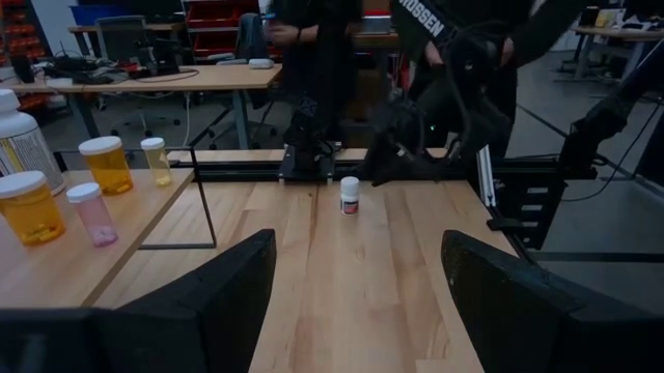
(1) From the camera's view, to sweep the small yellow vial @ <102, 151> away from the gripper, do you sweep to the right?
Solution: no
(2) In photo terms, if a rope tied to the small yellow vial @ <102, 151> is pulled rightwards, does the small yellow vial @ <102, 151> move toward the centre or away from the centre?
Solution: toward the centre
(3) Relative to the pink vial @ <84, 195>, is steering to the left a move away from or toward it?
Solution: toward
